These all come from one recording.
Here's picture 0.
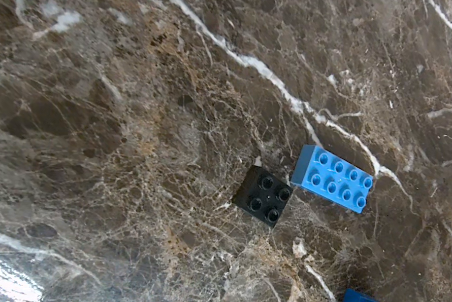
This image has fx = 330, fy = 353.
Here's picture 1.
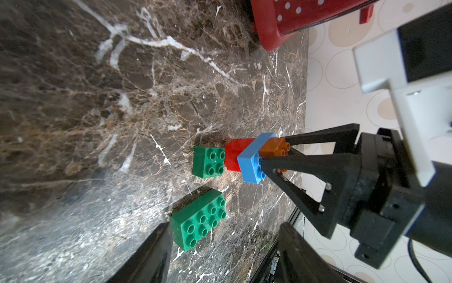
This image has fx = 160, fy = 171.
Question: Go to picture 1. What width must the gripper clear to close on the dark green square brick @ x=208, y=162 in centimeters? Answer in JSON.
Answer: {"estimate_cm": 3.5}

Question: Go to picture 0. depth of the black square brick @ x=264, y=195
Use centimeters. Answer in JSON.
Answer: {"estimate_cm": 23.7}

